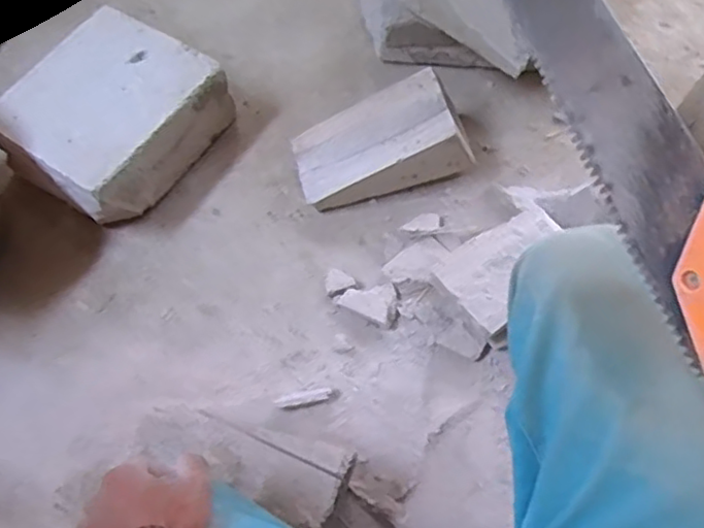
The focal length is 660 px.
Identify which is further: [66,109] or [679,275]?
[66,109]

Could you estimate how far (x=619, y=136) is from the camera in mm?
412

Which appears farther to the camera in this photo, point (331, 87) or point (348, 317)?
point (331, 87)

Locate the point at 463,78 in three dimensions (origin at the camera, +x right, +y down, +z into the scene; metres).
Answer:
(0.152, -0.252, 0.900)

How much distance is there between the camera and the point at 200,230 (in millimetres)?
825

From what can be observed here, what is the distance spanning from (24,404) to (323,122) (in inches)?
19.01

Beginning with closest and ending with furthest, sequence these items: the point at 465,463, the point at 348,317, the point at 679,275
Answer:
the point at 679,275 < the point at 465,463 < the point at 348,317

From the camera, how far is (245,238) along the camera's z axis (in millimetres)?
821

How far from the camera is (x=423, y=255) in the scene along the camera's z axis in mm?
776

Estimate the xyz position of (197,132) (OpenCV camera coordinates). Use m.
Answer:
(-0.193, -0.164, 0.829)

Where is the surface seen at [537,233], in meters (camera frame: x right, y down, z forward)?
(0.213, -0.035, 0.756)

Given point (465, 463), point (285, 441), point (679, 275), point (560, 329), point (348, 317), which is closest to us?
point (679, 275)

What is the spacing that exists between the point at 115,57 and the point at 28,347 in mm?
362

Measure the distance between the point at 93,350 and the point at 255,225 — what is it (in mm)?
239

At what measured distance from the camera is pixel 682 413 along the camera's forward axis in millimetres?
373

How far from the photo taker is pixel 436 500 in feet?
2.220

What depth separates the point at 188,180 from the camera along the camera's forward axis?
2.811ft

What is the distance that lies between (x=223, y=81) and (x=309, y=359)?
0.360 meters

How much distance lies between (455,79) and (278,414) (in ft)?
1.647

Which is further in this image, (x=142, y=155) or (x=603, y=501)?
(x=142, y=155)

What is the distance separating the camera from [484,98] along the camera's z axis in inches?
35.07

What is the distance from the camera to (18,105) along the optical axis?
79.9cm

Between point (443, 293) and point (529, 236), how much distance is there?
12.0 centimetres
